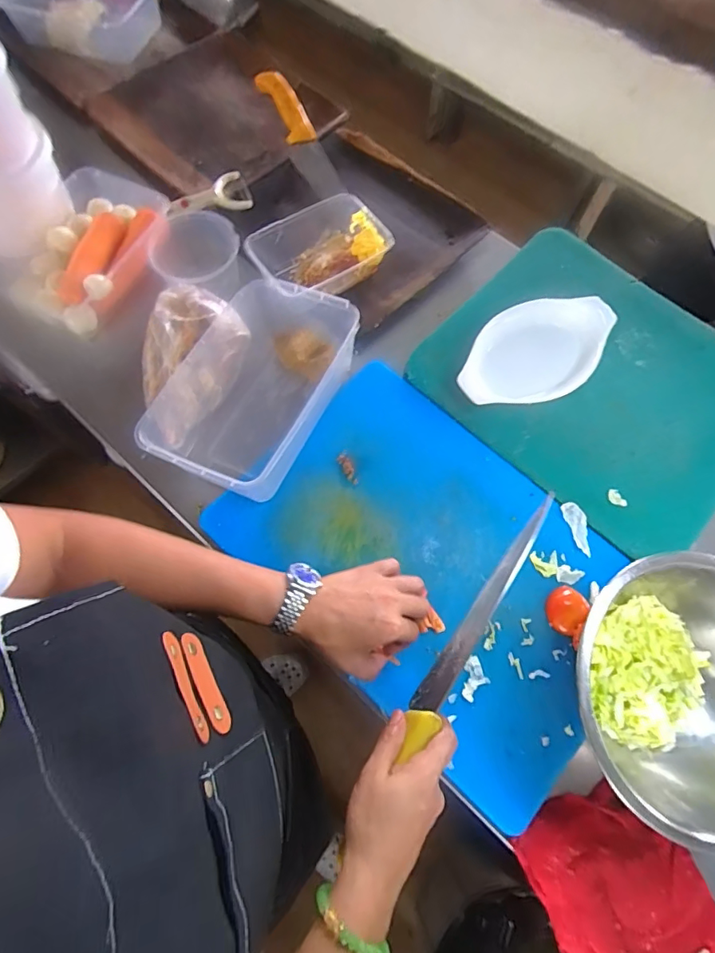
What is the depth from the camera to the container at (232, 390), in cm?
57.7
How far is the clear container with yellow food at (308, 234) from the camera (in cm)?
66.4
